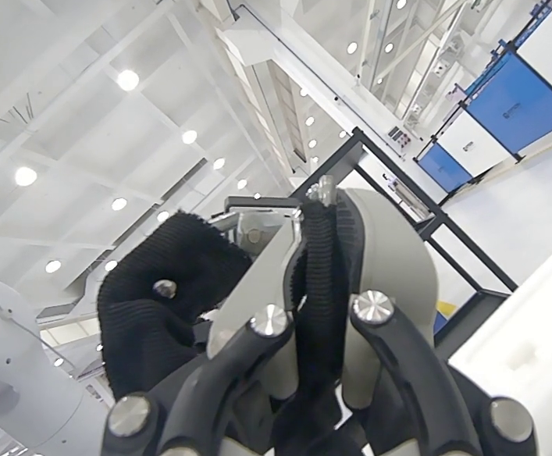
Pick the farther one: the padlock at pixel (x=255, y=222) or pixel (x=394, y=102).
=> pixel (x=394, y=102)
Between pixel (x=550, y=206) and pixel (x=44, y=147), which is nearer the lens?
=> pixel (x=550, y=206)
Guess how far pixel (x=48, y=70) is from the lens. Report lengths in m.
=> 2.77
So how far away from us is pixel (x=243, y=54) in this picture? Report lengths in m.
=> 3.29
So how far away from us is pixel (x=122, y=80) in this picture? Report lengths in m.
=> 3.39
